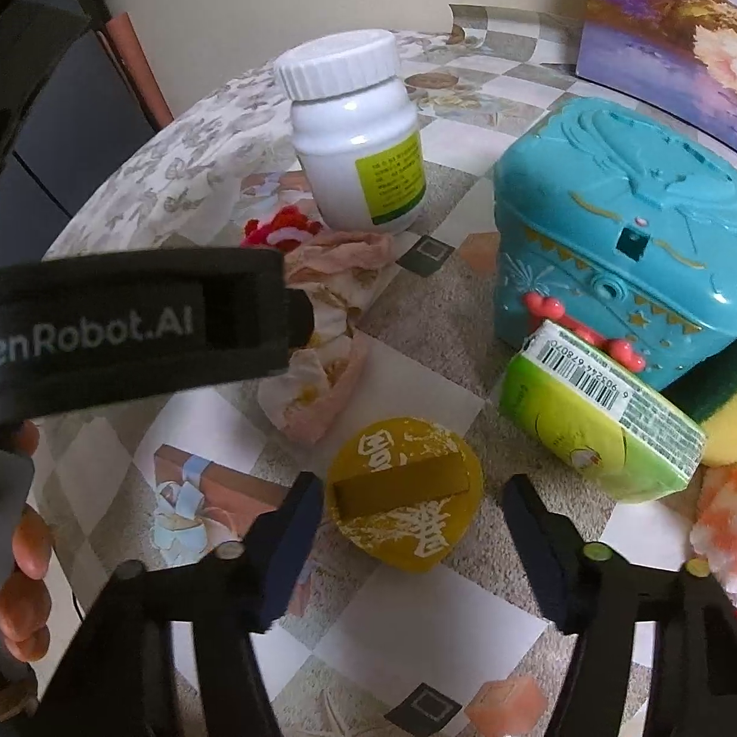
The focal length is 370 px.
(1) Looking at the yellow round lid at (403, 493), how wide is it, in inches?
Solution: About 2.0 in across.
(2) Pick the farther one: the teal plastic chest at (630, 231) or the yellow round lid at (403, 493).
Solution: That's the yellow round lid.
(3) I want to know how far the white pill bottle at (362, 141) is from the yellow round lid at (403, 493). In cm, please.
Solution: 13.2 cm or so.
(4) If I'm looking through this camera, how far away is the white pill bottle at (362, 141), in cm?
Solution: About 12.2 cm from the camera.
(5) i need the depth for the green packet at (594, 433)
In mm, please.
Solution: Roughly 93 mm.
